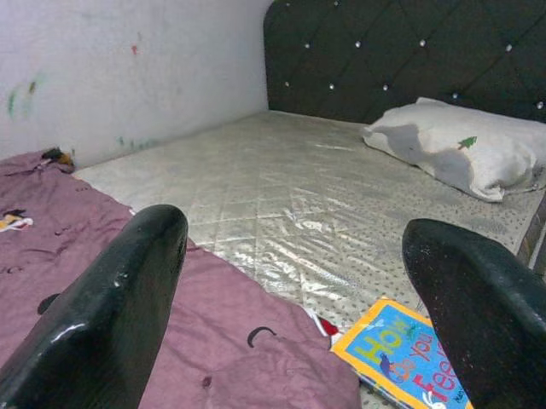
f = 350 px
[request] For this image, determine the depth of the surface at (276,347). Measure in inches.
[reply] 17.6 inches
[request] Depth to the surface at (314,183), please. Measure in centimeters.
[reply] 104.2 centimeters
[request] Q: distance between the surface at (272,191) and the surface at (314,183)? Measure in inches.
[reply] 5.2 inches
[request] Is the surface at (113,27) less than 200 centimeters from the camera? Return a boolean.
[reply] True
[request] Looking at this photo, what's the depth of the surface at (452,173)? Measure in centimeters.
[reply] 96.6 centimeters
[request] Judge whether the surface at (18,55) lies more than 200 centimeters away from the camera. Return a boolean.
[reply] False
